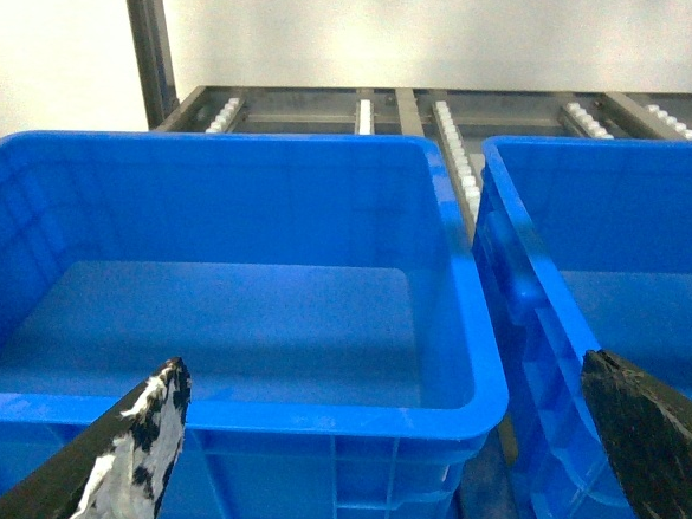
**Pixel 456,331 is how far from the camera? Round it.**
About 28 centimeters.

**Say how far pixel 634,274 is from pixel 244,344. Round it.**
About 45 centimeters.

**depth of pixel 372,206
Round it.**
About 50 centimeters.

**Which is more close to camera, pixel 148,255 or pixel 244,344?**
Pixel 244,344.

